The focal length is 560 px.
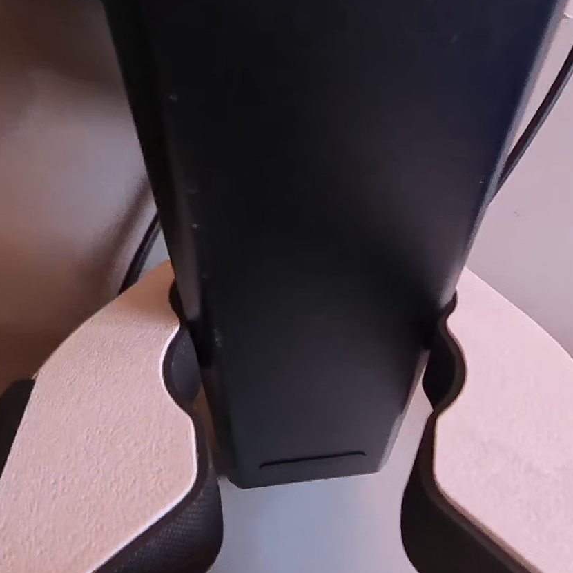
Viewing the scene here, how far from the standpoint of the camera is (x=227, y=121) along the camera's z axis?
2.72 inches

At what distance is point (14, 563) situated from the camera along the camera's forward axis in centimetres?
6.5

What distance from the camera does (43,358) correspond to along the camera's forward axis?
192mm

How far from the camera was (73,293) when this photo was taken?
0.676 feet

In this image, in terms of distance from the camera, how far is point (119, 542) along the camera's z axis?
66mm

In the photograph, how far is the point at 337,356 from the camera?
10.9 centimetres

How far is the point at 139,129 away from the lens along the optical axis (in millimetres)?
73

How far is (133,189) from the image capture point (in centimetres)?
23.6
